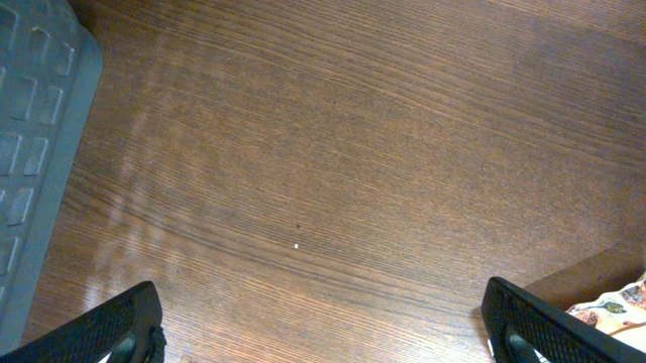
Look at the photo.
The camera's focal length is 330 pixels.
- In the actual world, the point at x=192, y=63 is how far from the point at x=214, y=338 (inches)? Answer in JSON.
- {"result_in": 9.2}
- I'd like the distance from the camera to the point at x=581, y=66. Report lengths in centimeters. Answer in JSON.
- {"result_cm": 27.2}
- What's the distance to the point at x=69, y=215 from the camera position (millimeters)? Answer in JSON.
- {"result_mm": 277}
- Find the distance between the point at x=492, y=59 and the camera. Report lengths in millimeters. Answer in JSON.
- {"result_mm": 274}
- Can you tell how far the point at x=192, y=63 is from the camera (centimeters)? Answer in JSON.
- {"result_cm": 28.0}
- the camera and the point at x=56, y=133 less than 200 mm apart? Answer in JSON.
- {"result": false}
